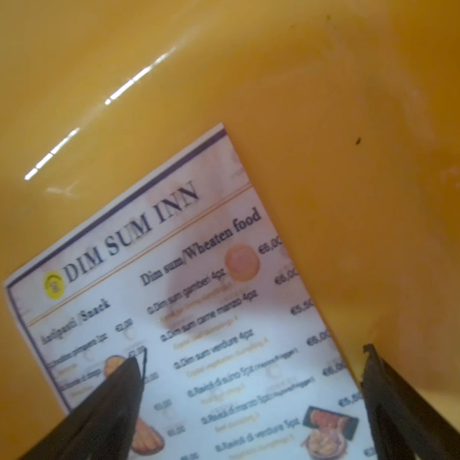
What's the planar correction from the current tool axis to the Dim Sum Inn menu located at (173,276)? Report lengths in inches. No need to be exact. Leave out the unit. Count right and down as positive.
[-1, -1]

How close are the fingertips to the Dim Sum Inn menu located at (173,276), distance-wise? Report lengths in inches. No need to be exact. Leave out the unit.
2

